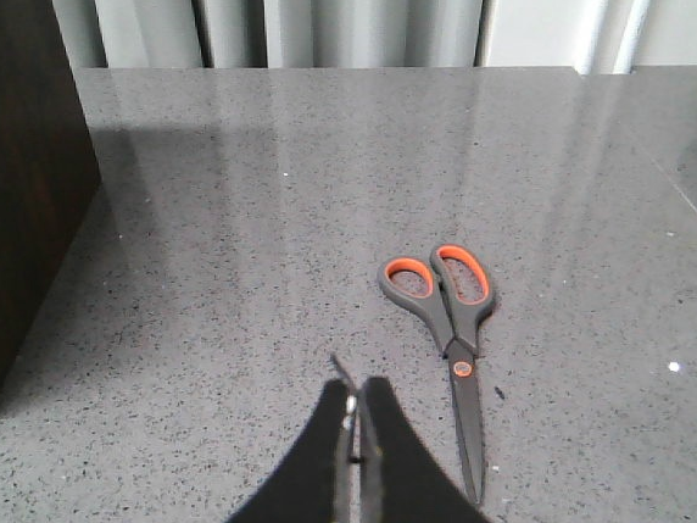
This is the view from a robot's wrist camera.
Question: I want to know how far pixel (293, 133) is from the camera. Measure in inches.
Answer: 23.3

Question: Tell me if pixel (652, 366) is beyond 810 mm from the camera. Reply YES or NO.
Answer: NO.

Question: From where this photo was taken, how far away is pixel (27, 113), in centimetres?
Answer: 38.5

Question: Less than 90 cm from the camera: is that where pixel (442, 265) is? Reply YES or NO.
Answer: YES.

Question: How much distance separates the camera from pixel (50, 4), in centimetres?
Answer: 42.4

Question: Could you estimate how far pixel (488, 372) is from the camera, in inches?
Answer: 14.3

